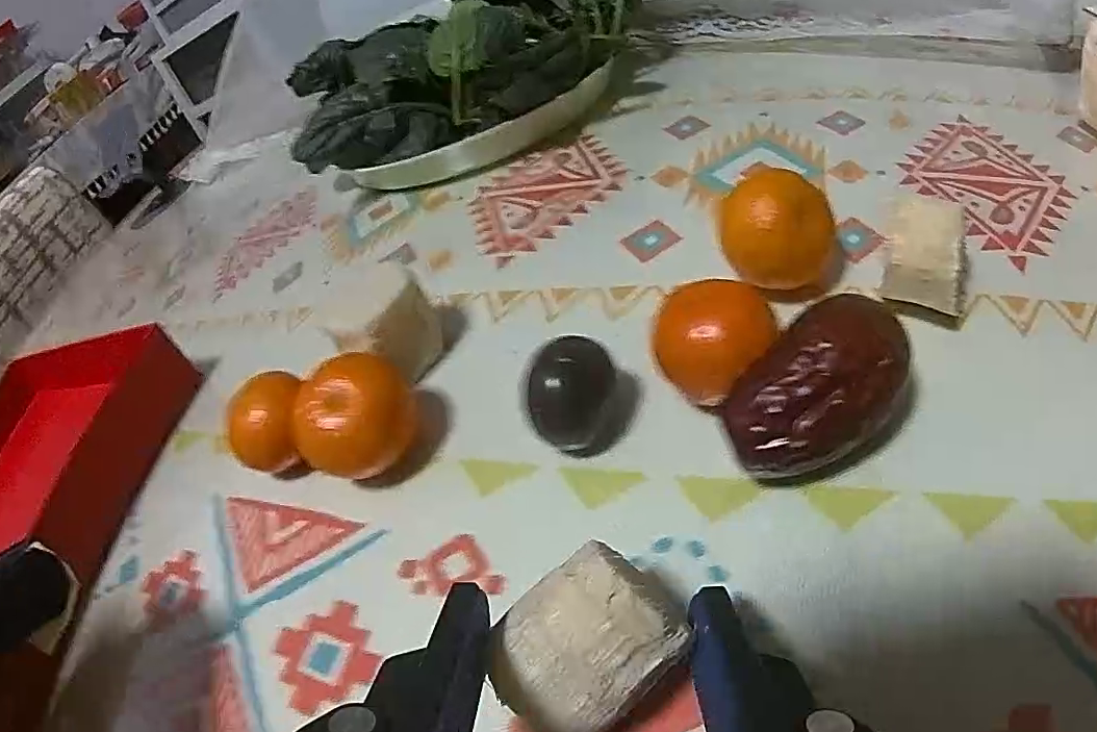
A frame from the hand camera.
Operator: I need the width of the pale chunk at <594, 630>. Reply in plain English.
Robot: 0.034 m wide.
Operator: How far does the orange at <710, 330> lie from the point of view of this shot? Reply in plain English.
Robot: That's 0.146 m.
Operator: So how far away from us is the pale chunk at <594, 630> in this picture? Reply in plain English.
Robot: Somewhere near 0.106 m.
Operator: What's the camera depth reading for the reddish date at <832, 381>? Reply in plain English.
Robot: Somewhere near 0.127 m.
